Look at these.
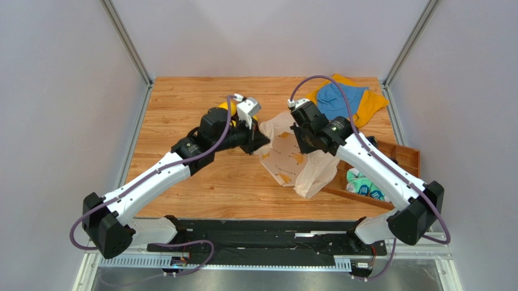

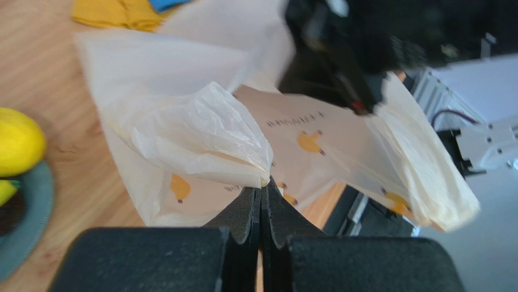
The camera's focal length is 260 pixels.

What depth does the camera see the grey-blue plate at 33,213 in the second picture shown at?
about 30.0 centimetres

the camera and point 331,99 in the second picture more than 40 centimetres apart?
no

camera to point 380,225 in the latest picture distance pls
about 46.8 centimetres

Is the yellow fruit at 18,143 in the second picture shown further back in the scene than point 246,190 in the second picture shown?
yes

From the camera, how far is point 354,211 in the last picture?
about 46.3 centimetres

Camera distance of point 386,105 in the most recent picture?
about 20.6 centimetres

